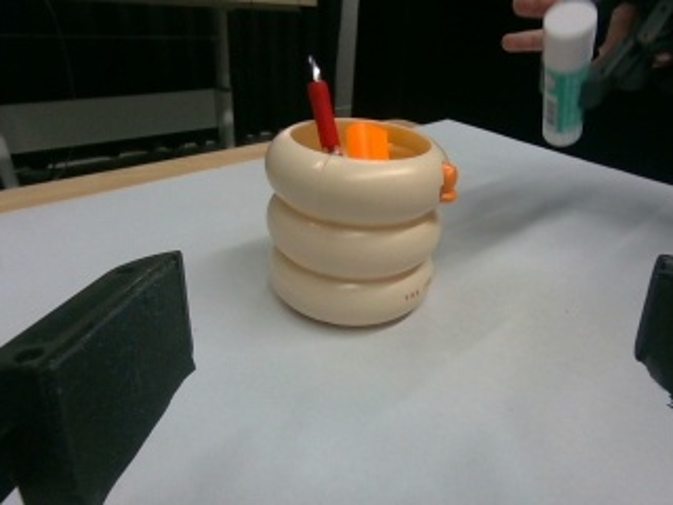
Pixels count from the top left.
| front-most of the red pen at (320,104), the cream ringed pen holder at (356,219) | The cream ringed pen holder |
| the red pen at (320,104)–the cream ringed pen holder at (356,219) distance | 84mm |
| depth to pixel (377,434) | 204mm |
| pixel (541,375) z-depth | 240mm |
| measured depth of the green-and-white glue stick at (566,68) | 244mm |
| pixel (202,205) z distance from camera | 397mm |
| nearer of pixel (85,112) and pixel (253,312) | Pixel (253,312) |
